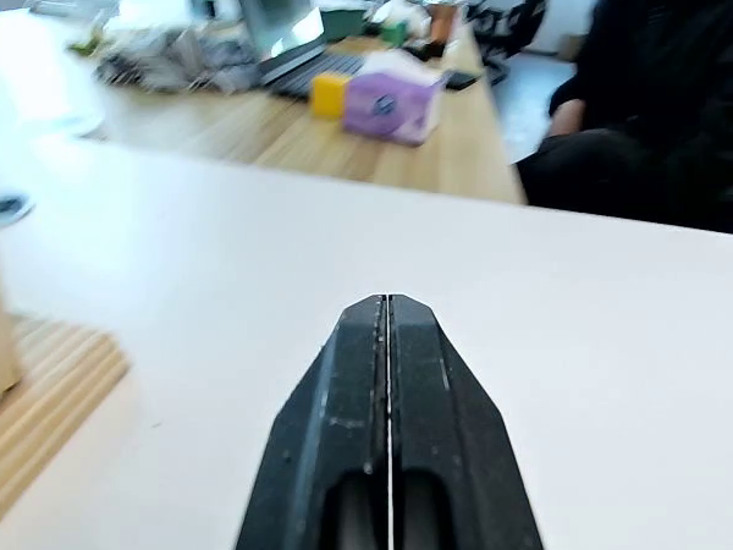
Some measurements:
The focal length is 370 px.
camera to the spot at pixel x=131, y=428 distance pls Estimated at 0.177 metres.
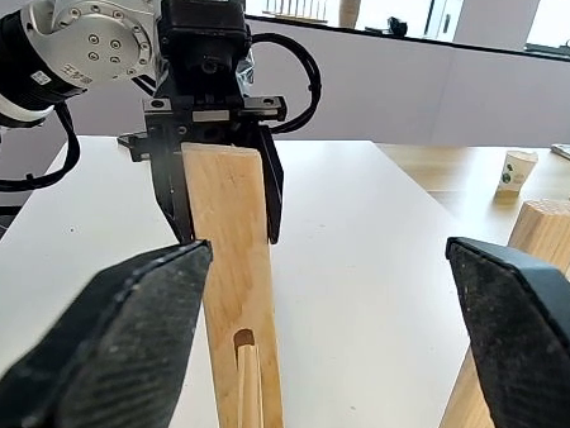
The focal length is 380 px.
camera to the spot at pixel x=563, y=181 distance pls Estimated at 0.777 metres.
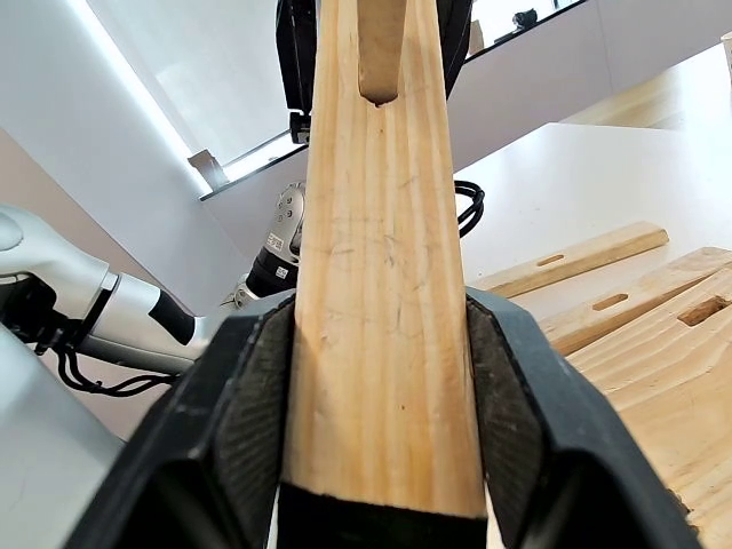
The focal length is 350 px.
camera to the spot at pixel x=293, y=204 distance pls Estimated at 0.284 metres.
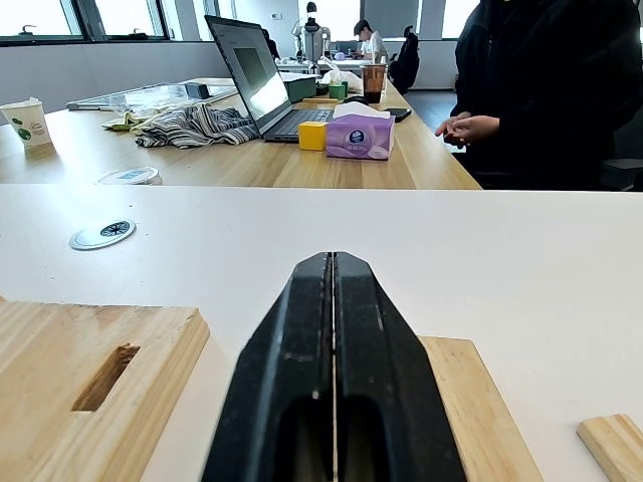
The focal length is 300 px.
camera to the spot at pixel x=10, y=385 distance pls Estimated at 0.151 metres.
